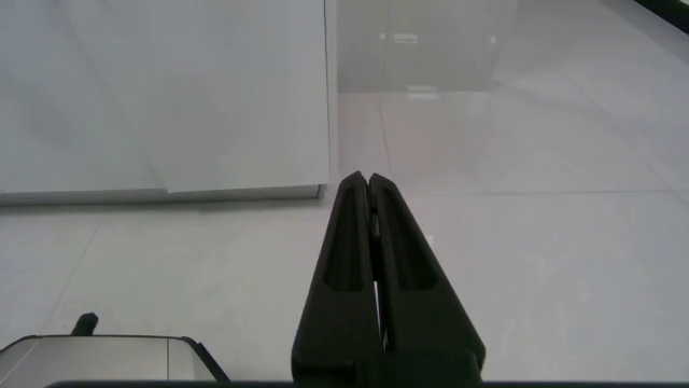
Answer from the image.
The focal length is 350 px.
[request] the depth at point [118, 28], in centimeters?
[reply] 52.4
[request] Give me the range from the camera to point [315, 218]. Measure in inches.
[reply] 34.3
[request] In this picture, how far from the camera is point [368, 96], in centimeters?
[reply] 119.7
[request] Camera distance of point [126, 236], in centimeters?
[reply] 85.6
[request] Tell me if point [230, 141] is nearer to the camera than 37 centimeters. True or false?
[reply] False
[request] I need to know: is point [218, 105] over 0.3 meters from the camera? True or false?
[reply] True
